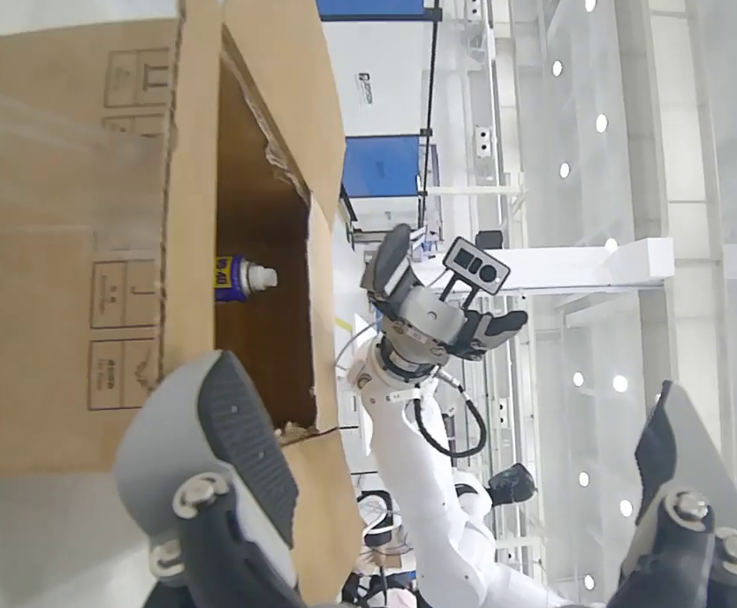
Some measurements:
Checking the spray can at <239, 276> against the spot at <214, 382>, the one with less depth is the spot at <214, 382>.
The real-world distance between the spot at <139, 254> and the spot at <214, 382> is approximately 5.7 inches.
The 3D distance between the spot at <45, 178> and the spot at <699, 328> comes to 200.0 inches.
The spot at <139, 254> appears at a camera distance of 8.6 inches.
